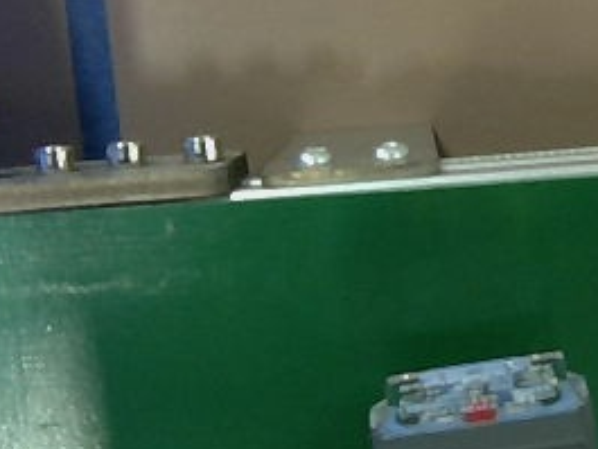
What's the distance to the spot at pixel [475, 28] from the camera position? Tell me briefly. The spot at pixel [475, 28] lies at roughly 25.4 cm from the camera.
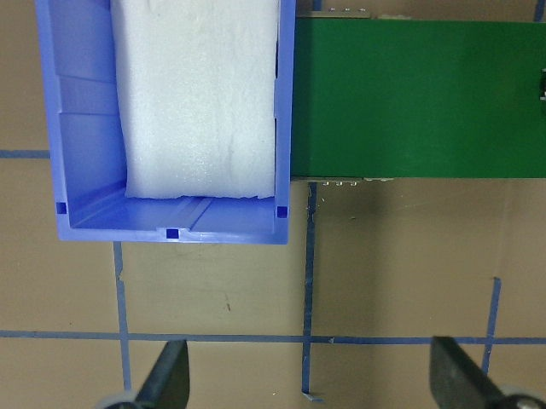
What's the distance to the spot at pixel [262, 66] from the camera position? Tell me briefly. The spot at pixel [262, 66] lies at roughly 41.3 cm from the camera.
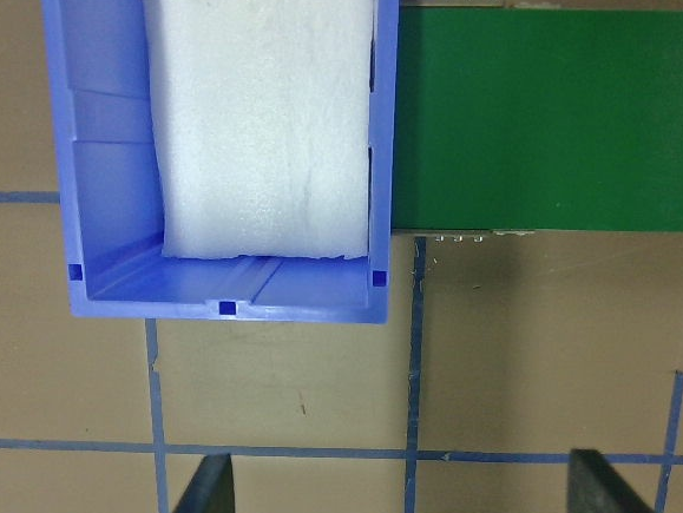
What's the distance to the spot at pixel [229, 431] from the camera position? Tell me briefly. The spot at pixel [229, 431] lies at roughly 51.5 cm from the camera.
